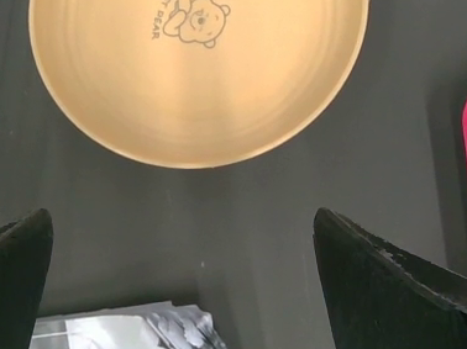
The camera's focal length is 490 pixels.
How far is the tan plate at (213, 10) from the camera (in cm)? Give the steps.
Real span ≈ 19.7 cm
Endpoints: (30, 10), (367, 10)
Span in pixels = 367 - 30 = 337 px
Distance from the camera = focal length · real span / span in pixels = 490 · 19.7 / 337 = 28.6 cm
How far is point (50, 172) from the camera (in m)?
0.312
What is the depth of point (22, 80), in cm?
31.9
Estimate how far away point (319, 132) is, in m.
0.299
